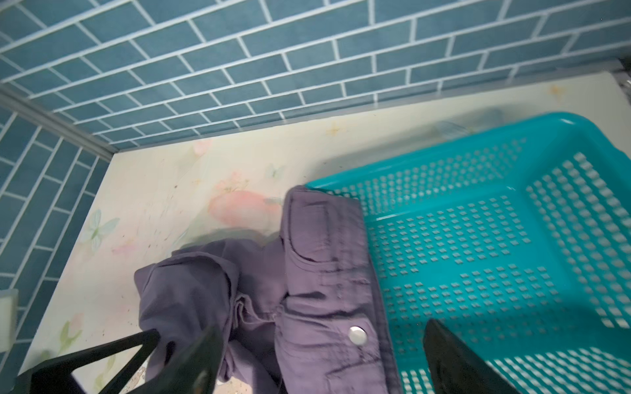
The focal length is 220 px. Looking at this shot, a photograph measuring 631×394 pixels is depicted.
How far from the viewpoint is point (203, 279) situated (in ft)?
1.034

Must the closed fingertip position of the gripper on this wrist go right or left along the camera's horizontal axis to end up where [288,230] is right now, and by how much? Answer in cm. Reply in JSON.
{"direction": "left", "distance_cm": 3.8}

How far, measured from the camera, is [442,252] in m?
0.328

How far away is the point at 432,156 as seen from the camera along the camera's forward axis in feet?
0.910

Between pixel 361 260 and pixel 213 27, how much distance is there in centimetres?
41.8

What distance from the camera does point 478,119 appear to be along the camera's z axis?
390 millimetres

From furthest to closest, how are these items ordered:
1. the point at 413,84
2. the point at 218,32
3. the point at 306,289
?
the point at 413,84 > the point at 218,32 > the point at 306,289

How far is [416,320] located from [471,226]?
0.498 ft

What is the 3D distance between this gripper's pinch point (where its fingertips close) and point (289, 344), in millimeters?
166

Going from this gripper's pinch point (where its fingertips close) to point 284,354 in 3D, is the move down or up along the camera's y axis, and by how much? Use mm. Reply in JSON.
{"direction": "down", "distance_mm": 96}

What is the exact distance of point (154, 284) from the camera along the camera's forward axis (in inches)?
12.36

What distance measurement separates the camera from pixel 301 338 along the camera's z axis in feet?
0.745

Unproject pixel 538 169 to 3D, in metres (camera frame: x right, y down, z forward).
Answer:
(0.287, -0.043, 0.290)

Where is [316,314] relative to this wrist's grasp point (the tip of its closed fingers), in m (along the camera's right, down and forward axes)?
(-0.002, 0.057, 0.137)

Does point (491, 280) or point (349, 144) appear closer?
point (491, 280)

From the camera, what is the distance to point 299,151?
0.470m

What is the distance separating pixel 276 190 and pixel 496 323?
390 mm

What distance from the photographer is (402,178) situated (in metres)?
0.306

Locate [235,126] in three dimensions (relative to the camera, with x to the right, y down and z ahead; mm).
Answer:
(-217, -188, 570)

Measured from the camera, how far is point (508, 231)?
314 millimetres

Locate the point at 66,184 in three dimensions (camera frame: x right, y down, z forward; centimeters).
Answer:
(-63.4, -4.8, 55.4)

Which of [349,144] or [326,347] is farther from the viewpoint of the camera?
[349,144]

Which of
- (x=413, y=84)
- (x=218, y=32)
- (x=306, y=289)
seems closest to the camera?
(x=306, y=289)

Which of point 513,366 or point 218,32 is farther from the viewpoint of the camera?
point 218,32

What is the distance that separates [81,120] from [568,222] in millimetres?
990

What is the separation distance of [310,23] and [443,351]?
0.424 meters

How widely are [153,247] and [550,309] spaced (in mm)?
679
